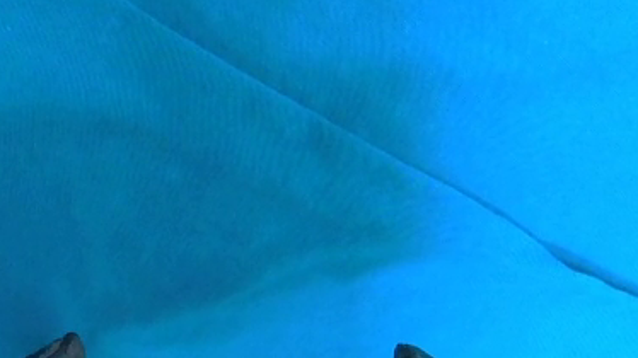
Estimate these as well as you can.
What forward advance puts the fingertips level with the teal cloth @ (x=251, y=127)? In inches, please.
Around 1.5 inches forward.

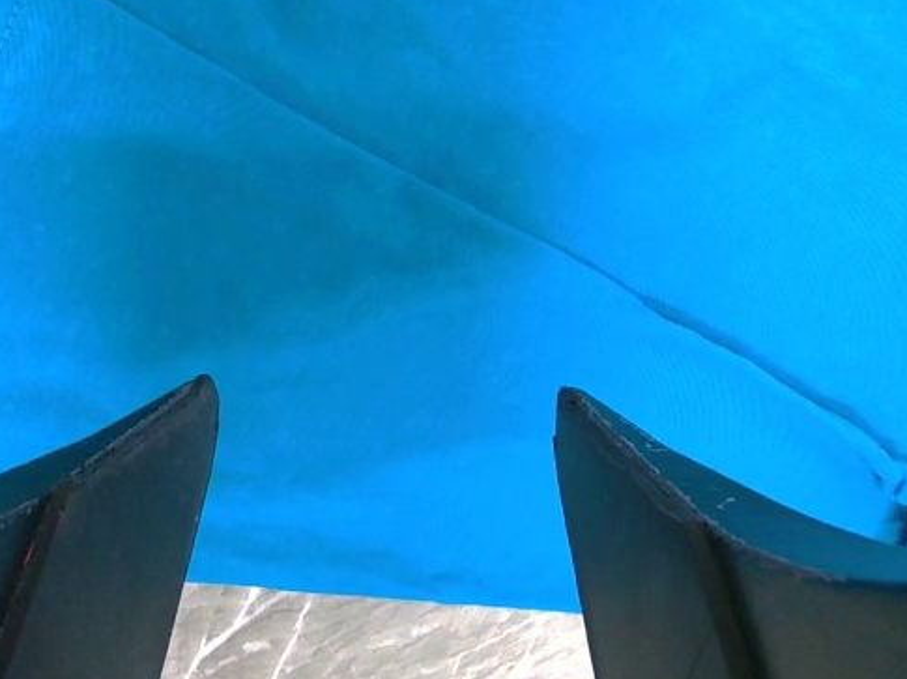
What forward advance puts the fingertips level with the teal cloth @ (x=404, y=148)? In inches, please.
Around 2.5 inches forward.

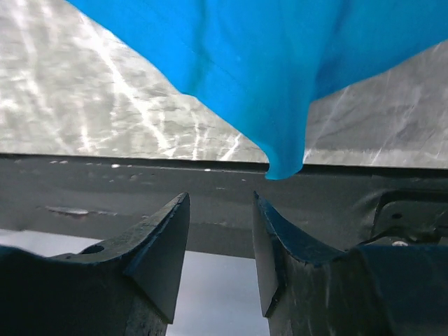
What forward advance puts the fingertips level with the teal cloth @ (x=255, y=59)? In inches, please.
Around 1.9 inches forward.

